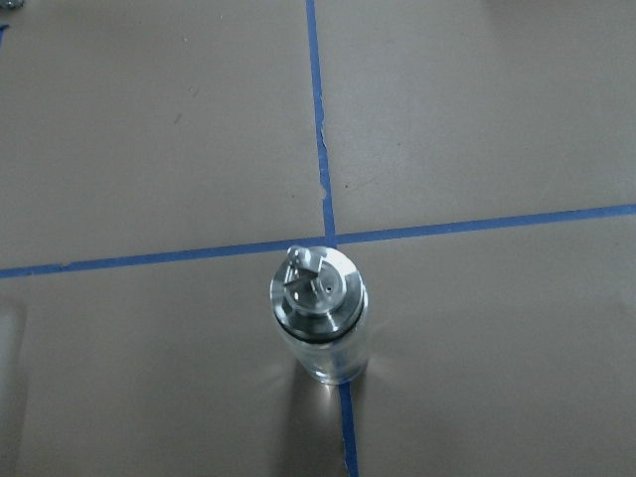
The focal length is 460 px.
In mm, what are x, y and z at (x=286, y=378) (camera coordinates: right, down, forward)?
(-28, 121, 393)

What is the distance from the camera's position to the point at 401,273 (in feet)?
1.390

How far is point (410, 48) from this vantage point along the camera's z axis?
0.534 metres

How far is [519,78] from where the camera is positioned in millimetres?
506

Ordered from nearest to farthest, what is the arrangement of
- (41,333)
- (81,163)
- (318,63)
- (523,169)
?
1. (41,333)
2. (523,169)
3. (81,163)
4. (318,63)

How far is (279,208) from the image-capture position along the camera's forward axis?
46.0 centimetres

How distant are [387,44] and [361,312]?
15.51 inches

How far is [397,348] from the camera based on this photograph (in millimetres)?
397

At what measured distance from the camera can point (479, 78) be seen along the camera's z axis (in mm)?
510

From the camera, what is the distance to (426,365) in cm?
38.9

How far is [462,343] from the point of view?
0.395 m

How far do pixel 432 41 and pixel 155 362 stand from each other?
457 millimetres

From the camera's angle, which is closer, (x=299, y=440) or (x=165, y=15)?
(x=299, y=440)

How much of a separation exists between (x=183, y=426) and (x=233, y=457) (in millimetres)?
49

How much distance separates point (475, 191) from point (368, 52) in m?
0.213

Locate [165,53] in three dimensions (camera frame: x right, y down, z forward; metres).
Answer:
(-0.186, -0.223, 0.556)

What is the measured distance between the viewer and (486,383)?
1.248 feet

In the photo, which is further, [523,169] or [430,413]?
[523,169]

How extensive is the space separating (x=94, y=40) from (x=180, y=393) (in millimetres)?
448

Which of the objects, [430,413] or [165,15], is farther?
[165,15]

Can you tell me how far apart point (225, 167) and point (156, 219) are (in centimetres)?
8.8

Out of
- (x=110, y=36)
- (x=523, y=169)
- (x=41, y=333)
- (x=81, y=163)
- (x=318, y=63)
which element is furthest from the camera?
(x=110, y=36)

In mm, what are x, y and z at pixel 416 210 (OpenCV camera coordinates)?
(95, -26, 449)
